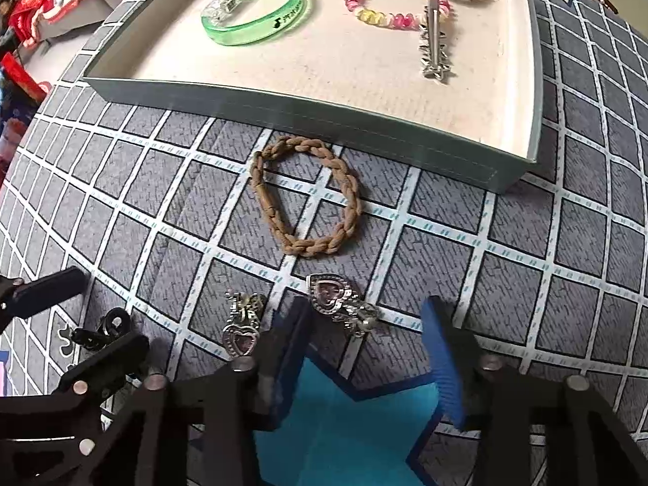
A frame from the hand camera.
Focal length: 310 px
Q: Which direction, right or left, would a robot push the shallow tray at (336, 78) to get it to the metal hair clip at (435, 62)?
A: Right.
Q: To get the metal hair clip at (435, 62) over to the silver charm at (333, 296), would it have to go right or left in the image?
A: Left.
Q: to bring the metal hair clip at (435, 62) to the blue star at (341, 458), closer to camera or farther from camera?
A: Closer.
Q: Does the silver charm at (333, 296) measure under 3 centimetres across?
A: Yes.
